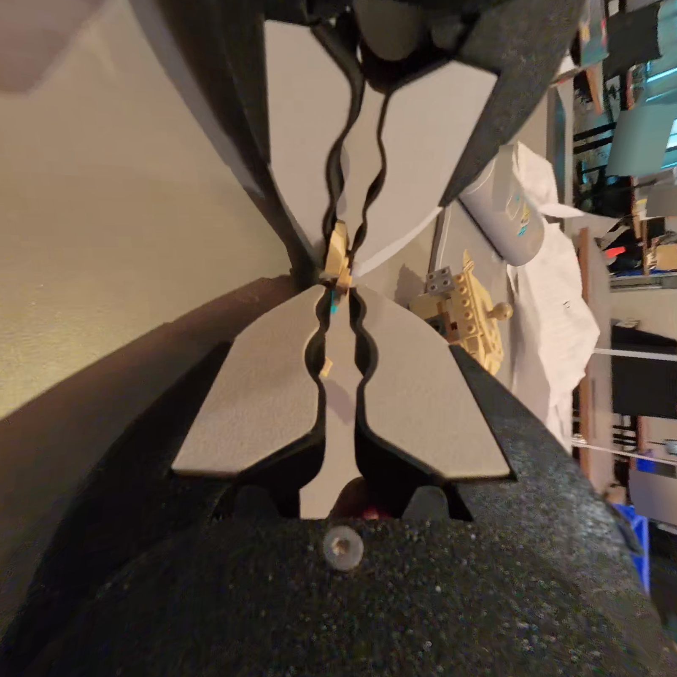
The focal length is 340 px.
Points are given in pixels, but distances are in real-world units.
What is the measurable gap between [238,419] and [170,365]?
58 mm

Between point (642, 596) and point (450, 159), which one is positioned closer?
point (642, 596)

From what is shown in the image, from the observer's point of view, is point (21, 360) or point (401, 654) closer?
point (401, 654)

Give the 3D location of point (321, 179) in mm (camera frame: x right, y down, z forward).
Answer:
(-6, -57, 117)

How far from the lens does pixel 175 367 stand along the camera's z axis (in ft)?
0.394

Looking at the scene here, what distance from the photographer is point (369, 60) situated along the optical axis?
0.393 ft

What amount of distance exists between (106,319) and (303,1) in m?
0.105

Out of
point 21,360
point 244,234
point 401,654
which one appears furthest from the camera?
point 244,234

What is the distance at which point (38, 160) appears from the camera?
91 millimetres

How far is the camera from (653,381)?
220.3cm

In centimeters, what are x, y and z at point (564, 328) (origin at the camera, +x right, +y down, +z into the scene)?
(25.6, -1.3, 38.3)

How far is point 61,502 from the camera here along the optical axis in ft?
0.327

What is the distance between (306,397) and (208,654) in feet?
0.145

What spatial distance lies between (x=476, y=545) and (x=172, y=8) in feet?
0.592

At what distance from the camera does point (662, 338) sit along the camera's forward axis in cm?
252.0

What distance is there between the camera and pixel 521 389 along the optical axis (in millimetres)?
367

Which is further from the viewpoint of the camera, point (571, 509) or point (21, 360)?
point (21, 360)

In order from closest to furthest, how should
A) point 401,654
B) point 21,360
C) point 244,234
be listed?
point 401,654 < point 21,360 < point 244,234

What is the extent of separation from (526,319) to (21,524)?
1.308ft

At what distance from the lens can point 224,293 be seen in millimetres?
132

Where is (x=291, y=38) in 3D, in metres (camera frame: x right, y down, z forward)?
(-0.013, -0.084, 0.088)

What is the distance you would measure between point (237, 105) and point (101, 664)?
0.162 m

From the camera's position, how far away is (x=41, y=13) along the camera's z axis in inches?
3.53
